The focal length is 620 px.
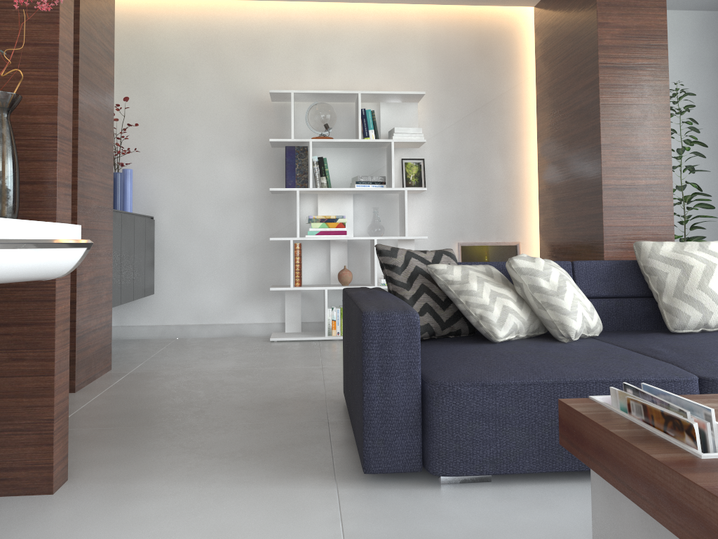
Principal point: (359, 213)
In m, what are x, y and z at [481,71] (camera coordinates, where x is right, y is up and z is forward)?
(0.98, 1.14, 4.96)

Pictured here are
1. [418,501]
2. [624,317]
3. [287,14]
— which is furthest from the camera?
[287,14]

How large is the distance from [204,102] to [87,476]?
3355mm

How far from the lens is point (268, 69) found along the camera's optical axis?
482cm

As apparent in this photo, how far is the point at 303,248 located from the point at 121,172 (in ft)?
4.74

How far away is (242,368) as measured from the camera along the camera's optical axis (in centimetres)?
348

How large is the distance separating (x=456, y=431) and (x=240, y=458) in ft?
2.41

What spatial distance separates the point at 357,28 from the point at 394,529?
406 cm

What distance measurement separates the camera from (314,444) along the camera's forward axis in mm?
2150

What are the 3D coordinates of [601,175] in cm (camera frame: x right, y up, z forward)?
(149, 24, 380)

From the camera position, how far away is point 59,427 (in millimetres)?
1787

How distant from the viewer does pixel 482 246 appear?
4890 millimetres

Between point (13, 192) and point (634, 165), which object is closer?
point (634, 165)

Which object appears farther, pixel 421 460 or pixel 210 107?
pixel 210 107

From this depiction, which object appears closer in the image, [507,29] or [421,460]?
[421,460]

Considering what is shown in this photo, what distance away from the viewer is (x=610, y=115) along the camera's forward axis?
3.82 m

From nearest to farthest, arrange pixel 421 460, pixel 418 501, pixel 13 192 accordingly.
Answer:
pixel 418 501
pixel 421 460
pixel 13 192

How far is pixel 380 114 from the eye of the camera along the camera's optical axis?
15.9 ft

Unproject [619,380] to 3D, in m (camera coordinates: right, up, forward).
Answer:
(0.76, -0.48, 1.80)

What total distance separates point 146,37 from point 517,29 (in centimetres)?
293

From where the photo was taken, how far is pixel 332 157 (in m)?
4.83

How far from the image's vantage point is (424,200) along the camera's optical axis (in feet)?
16.0

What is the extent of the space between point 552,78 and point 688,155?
54.5 inches
